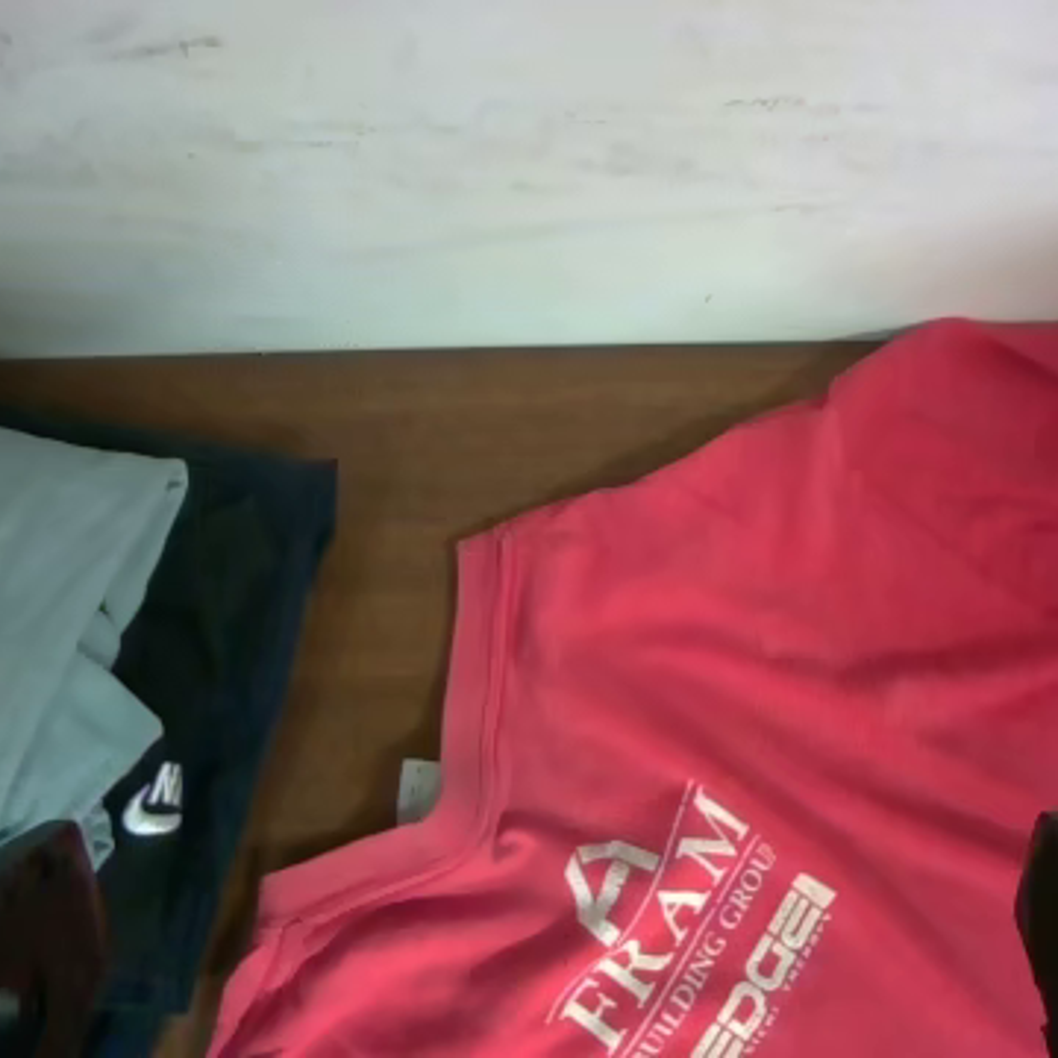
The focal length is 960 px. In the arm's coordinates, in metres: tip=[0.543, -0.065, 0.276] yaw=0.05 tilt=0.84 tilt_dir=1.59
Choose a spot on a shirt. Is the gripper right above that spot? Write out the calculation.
Shirt: pixel (900, 630)
Where the gripper would land: (536, 898)
Gap right in the image ≈ 0.148 m
Gap up in the image ≈ 0.105 m
Image right, in the arm's axes = (cos(yaw), sin(yaw)) = (cos(0.05), sin(0.05)) = (0.999, 0.050)
Image up, in the arm's axes = (-sin(yaw), cos(yaw)) = (-0.050, 0.999)
Move = gap right · image right + gap up · image up = 0.148 · (0.999, 0.050) + 0.105 · (-0.050, 0.999) = (0.143, 0.112) m
New position = tip + move = (0.543, -0.065) + (0.143, 0.112) = (0.686, 0.047) m
Length of the move = √(0.143² + 0.112²) = 0.182 m
Lined up (within 0.02 m)? 0.182 ≥ 0.02, so no
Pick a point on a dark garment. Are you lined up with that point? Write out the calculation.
Dark garment: pixel (207, 648)
Where the gripper would land: (536, 898)
Gap right in the image ≈ -0.120 m
Gap up in the image ≈ 0.082 m
Image right, in the arm's axes = (cos(yaw), sin(yaw)) = (cos(0.05), sin(0.05)) = (0.999, 0.050)
Image up, in the arm's axes = (-sin(yaw), cos(yaw)) = (-0.050, 0.999)
Move = gap right · image right + gap up · image up = -0.120 · (0.999, 0.050) + 0.082 · (-0.050, 0.999) = (-0.124, 0.076) m
New position = tip + move = (0.543, -0.065) + (-0.124, 0.076) = (0.419, 0.011) m
Length of the move = √((-0.124)² + 0.076²) = 0.145 m
Lined up (within 0.02 m)? 0.145 ≥ 0.02, so no
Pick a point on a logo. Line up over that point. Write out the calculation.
Logo: pixel (148, 818)
Where the gripper would land: (536, 898)
Gap right in the image ≈ -0.132 m
Gap up in the image ≈ 0.023 m
Image right, in the arm's axes = (cos(yaw), sin(yaw)) = (cos(0.05), sin(0.05)) = (0.999, 0.050)
Image up, in the arm's axes = (-sin(yaw), cos(yaw)) = (-0.050, 0.999)
Move = gap right · image right + gap up · image up = -0.132 · (0.999, 0.050) + 0.023 · (-0.050, 0.999) = (-0.133, 0.016) m
New position = tip + move = (0.543, -0.065) + (-0.133, 0.016) = (0.410, -0.049) m
Length of the move = √((-0.133)² + 0.016²) = 0.134 m
Lined up already (within 0.02 m)? 0.134 ≥ 0.02, so no
